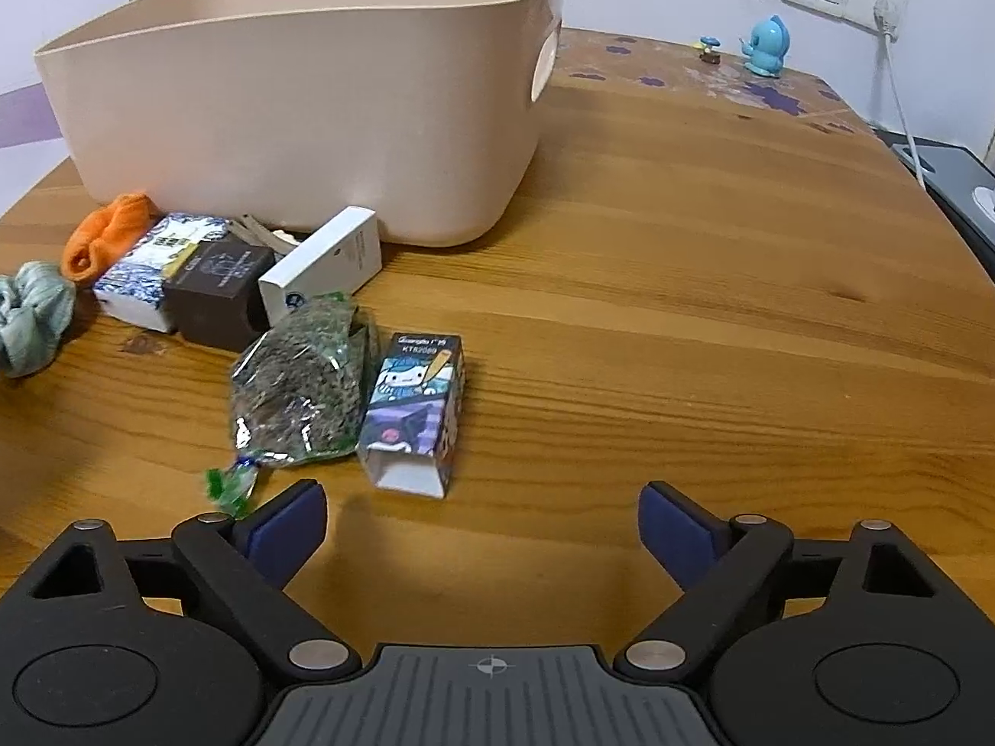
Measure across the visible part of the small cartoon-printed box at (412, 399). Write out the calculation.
Physical span ≈ 5.4 cm
Edges: (400, 490), (422, 333)
Span in pixels = √((422 - 400)² + (490 - 333)²) = 159 px
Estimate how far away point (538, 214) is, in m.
0.30
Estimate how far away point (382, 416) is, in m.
0.17
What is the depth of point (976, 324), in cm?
25.4
